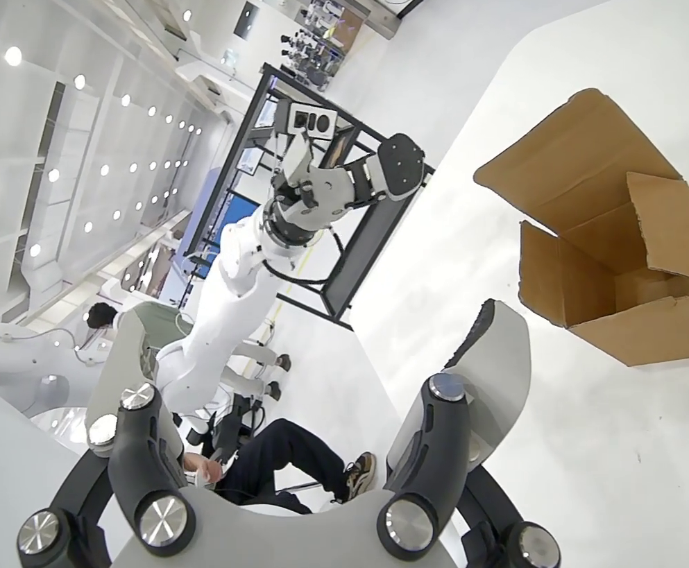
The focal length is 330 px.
From the camera's point of view, which is nearer: the surface at (571,521) or the carton at pixel (628,264)?
Answer:
Going with the surface at (571,521).
Tell me the distance from the camera to the surface at (271,35). Report lengths in centimetres.
Answer:
About 502cm from the camera.
Tell me which of the surface at (53,189) and the surface at (649,385) is more distant from the lens.
Answer:
Looks like the surface at (53,189).
Give me the depth of the surface at (547,308). Report lengths in centimetres.
Answer:
25cm or so.
Looking at this photo, what's the depth of the surface at (132,48), in centimetres?
Answer:
Roughly 425cm from the viewpoint.
From the camera, how far is the surface at (7,168), in centimetres?
Answer:
That's 308cm.
